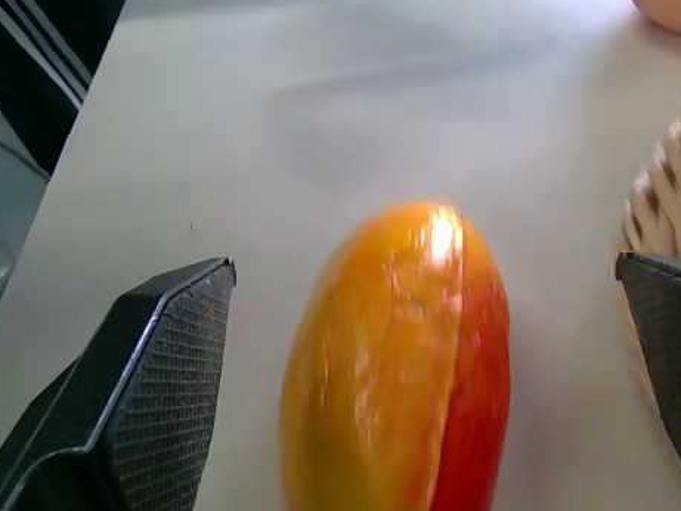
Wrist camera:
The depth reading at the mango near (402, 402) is 0.115 meters.
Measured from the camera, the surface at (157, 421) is 0.069 meters away.
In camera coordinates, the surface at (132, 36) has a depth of 0.304 meters.
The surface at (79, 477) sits 0.059 meters from the camera.
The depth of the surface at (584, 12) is 0.292 meters.
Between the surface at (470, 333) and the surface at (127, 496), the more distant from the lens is the surface at (470, 333).
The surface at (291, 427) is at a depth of 0.128 meters.
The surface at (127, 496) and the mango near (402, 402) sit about 0.063 meters from each other.
